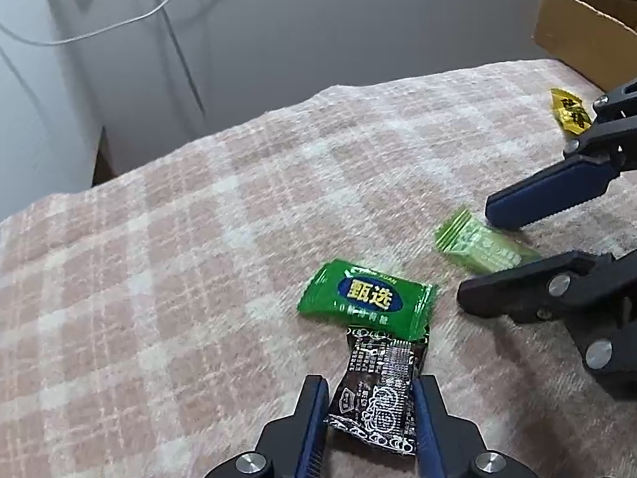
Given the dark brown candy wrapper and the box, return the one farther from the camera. The box
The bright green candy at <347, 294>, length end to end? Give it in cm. 4.3 cm
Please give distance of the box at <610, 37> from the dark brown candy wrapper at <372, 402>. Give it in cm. 28.1 cm
